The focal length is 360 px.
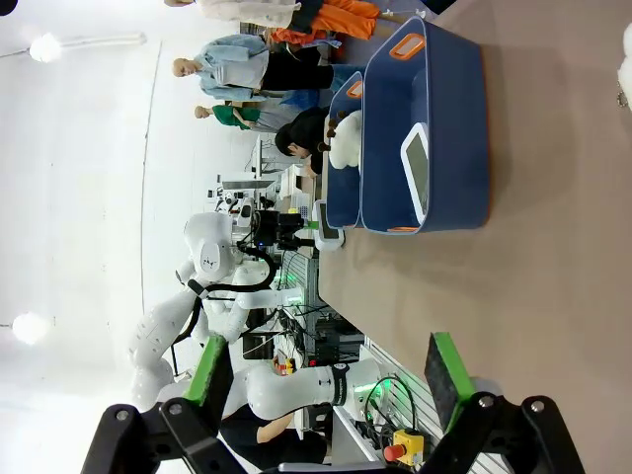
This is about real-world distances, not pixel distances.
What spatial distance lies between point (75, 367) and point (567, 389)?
5.086 m

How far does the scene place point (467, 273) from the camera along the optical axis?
0.442 m

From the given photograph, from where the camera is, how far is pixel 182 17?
378.8cm

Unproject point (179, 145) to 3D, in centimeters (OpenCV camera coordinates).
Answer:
(-175.2, -125.1, 420.0)

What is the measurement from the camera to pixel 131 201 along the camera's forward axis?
4.009 m

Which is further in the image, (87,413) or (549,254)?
(87,413)

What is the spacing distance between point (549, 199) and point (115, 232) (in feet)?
14.911

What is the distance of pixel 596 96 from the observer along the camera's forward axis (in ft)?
0.764

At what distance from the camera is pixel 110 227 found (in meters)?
3.916

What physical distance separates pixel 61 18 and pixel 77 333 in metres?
4.081

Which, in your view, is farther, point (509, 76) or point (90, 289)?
point (90, 289)

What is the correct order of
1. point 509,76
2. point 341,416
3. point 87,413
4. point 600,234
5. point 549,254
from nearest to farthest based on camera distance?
point 600,234, point 549,254, point 509,76, point 341,416, point 87,413

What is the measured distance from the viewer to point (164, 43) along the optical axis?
4.077 m

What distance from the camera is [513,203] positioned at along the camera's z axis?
35.9cm

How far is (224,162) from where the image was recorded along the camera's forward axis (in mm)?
4422

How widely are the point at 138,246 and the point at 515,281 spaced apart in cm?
442.4

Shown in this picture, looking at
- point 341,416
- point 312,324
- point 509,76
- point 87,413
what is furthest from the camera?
point 87,413

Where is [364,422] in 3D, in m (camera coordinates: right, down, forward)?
(0.150, 0.558, 1.019)

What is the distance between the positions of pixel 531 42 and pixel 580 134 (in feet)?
0.419

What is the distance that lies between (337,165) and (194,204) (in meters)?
3.971

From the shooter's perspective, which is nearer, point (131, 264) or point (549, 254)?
point (549, 254)

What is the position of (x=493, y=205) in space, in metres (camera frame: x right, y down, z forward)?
(0.212, -0.046, 0.394)

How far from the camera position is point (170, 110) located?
414.3cm
